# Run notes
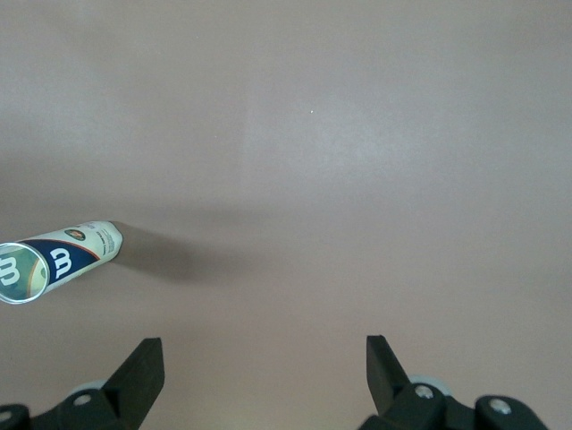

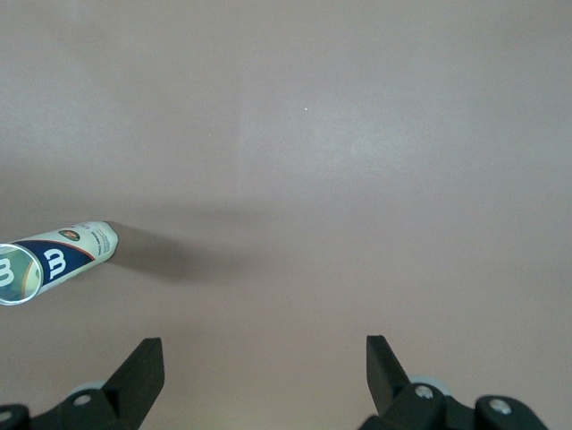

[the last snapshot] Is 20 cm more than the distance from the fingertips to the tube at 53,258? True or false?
false

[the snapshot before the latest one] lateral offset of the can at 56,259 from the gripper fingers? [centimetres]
28.0 left

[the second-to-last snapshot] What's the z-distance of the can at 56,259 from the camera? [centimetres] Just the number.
43.4

